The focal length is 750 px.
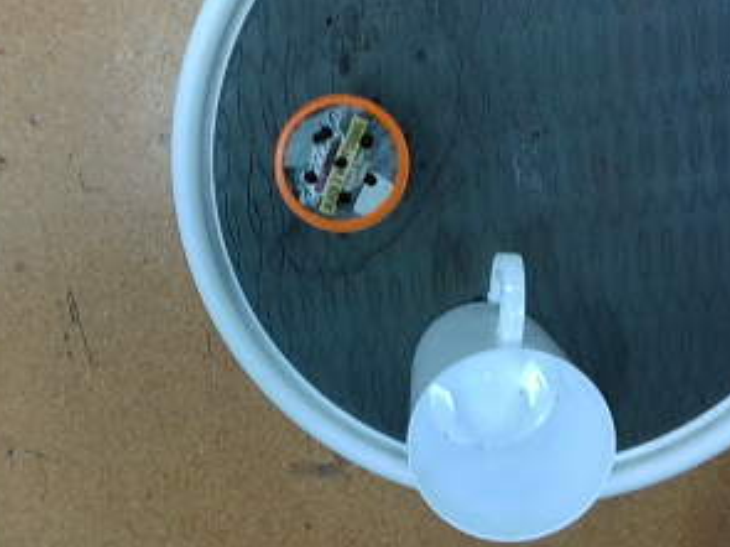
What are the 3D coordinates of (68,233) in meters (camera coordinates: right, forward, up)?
(-0.201, 0.518, 0.027)

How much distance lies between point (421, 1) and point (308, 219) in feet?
0.34

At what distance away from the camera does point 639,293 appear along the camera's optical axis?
335mm

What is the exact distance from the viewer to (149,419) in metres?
0.55

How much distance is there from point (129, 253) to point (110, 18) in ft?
0.50

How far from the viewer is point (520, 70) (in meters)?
0.31

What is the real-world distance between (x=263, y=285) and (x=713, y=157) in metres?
0.20

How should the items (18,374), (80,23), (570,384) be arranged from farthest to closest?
(18,374), (80,23), (570,384)

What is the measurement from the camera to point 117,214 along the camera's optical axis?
1.683 feet

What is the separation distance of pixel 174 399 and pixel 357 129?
13.02 inches

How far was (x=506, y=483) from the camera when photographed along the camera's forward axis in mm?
301

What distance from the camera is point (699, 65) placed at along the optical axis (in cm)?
31.0

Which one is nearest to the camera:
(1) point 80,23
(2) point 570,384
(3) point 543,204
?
(2) point 570,384

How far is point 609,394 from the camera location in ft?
1.13

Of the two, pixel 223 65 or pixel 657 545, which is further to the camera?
pixel 657 545

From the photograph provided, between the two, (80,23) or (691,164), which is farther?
(80,23)

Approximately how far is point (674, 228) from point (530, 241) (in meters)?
0.06

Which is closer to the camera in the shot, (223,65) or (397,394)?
(223,65)

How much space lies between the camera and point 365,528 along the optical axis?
22.36 inches

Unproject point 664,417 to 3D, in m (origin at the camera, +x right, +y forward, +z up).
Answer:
(0.136, 0.345, -0.065)

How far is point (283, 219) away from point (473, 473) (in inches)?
5.29

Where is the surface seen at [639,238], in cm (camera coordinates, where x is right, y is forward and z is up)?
(12.0, 32.9, 1.5)

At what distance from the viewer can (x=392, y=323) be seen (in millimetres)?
343
